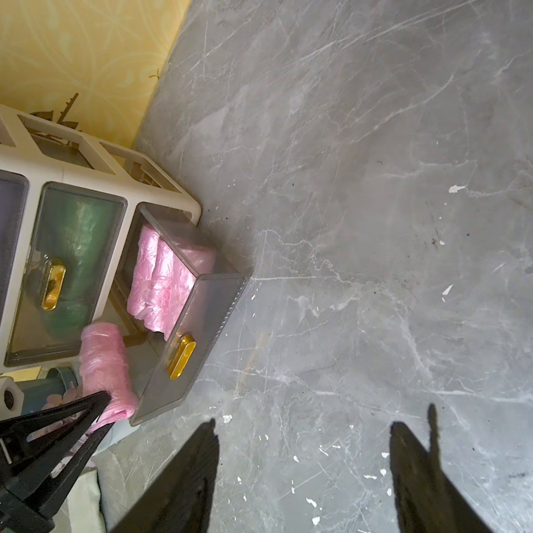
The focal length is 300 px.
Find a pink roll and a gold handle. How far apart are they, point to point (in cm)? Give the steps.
Pink roll: at (101, 352), depth ~ 27.8 cm
Gold handle: at (187, 343), depth ~ 29.2 cm
Offset in the image plane ~ 7.5 cm
Depth offset = 29.2 - 27.8 = 1.4 cm
Distance = sqrt(offset in the image plane**2 + depth offset**2) = sqrt(7.5**2 + 1.4**2) = 7.6 cm
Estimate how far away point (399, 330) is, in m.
0.233
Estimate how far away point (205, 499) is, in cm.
8.7
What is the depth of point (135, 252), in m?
0.358
